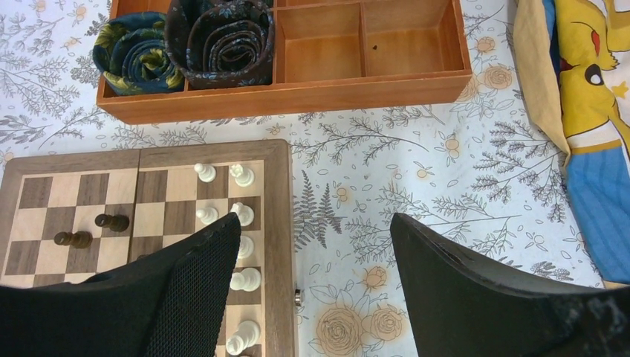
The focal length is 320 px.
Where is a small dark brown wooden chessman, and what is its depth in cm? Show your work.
Location: (114, 222)
Endpoints: (95, 222), (128, 223)
Apparent size = √((128 − 95)² + (223 − 222)²) = 33 px
Real size ≈ 2.8 cm
Depth = focal length × real size / apparent size = 320 × 2.8 / 33 = 27.2 cm
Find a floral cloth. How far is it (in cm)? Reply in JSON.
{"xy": [132, 62], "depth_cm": 31.7}
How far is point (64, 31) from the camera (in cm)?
38.5
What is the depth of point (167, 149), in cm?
30.5
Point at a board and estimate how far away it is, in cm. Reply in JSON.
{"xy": [154, 191], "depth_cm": 29.6}
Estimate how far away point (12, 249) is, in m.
0.295
